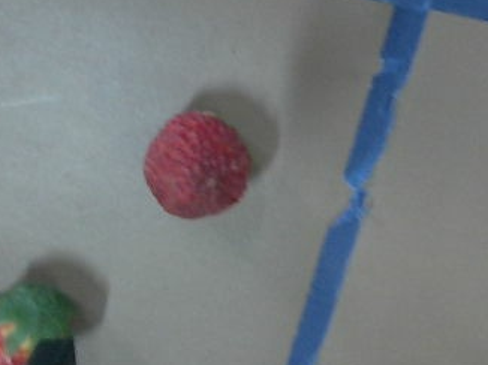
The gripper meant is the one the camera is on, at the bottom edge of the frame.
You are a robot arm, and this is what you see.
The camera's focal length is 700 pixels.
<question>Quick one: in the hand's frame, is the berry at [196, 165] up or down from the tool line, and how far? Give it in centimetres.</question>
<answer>3.7 centimetres up</answer>
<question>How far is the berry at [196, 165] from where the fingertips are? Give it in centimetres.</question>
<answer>5.5 centimetres</answer>
